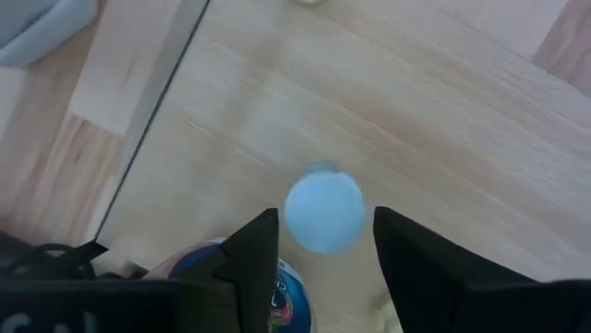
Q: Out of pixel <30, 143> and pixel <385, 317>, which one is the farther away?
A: pixel <30, 143>
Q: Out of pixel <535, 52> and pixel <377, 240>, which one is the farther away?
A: pixel <535, 52>
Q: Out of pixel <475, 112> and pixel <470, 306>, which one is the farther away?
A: pixel <475, 112>
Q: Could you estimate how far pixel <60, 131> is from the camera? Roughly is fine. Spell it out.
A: twenty-one centimetres
